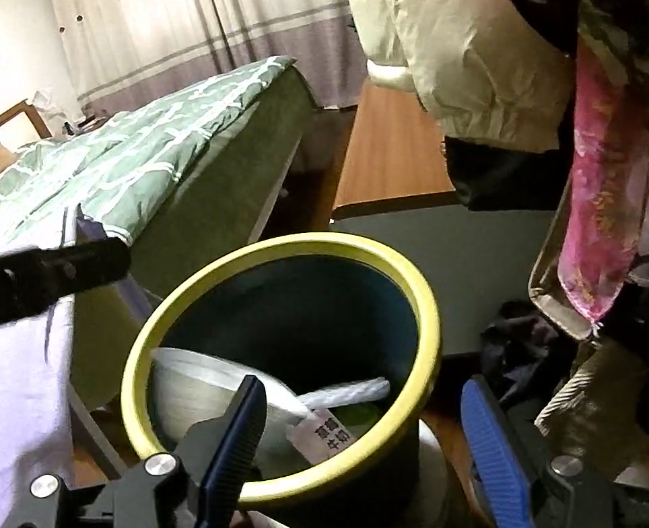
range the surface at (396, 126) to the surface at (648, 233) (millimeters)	748
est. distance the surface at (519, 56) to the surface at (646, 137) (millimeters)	88
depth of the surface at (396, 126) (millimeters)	846
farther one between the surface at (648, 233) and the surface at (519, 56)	surface at (519, 56)
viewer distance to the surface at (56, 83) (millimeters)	2697
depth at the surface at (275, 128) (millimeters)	1645
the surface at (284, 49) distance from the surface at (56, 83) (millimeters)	1975
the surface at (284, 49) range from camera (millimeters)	2625
